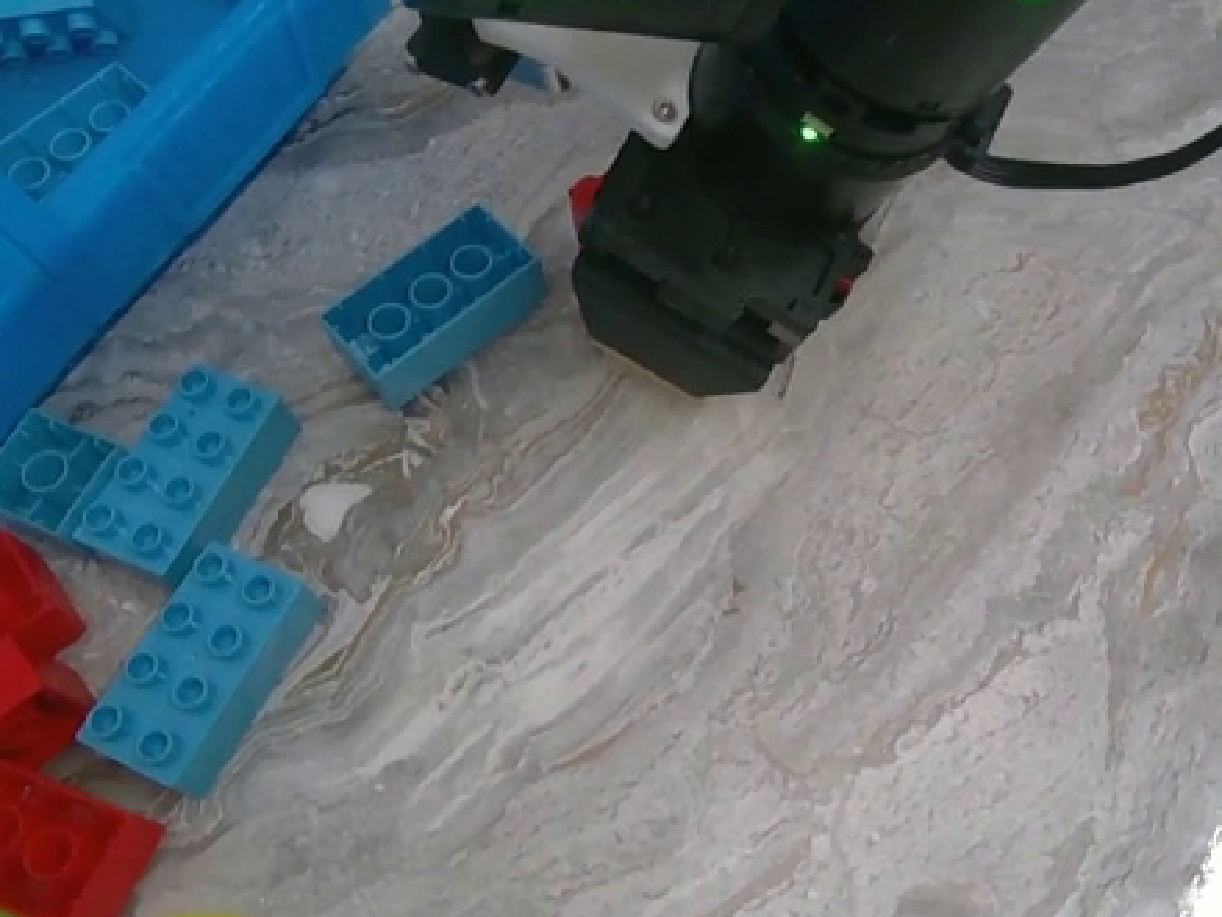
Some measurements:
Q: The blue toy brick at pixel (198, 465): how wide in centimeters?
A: 3.5 cm
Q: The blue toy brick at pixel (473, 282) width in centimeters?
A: 3.7 cm
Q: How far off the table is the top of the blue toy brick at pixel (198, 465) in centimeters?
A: 2.4 cm
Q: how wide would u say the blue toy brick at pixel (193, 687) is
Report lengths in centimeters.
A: 3.6 cm
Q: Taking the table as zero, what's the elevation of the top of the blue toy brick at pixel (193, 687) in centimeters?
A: 2.4 cm
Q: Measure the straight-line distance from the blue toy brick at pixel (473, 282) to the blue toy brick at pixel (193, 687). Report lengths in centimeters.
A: 14.5 cm
